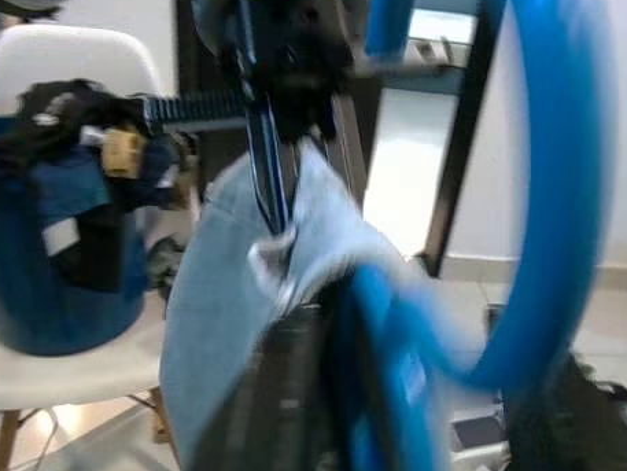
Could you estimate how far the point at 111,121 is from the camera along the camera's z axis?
0.713 m

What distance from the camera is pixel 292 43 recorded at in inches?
7.64

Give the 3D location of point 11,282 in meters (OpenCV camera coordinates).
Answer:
(-0.416, 0.065, 0.795)

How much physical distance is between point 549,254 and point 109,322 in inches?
34.36

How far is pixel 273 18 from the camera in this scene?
0.194 metres

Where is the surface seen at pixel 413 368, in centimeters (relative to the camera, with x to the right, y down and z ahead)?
(1.5, 2.0, 8.3)

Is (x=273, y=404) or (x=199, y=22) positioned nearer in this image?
(x=273, y=404)

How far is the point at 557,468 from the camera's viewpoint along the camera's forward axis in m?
0.068

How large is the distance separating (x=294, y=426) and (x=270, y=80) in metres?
0.147

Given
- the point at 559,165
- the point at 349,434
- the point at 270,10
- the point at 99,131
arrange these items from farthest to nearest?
1. the point at 99,131
2. the point at 270,10
3. the point at 349,434
4. the point at 559,165

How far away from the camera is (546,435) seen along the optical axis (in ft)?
0.230

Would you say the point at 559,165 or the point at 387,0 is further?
the point at 387,0

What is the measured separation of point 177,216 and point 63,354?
0.270 meters

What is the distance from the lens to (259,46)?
19.3cm

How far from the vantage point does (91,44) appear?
87.5cm

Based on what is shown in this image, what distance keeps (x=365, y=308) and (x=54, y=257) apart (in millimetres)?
737

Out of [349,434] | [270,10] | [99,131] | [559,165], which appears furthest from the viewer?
[99,131]

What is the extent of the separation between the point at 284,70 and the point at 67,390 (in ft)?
2.593

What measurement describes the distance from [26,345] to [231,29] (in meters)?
0.804

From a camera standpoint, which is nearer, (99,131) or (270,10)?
(270,10)

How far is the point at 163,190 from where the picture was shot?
2.473 feet

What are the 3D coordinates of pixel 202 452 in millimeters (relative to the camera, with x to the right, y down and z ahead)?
(-14, 28, 71)

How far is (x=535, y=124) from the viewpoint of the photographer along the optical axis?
0.198 feet
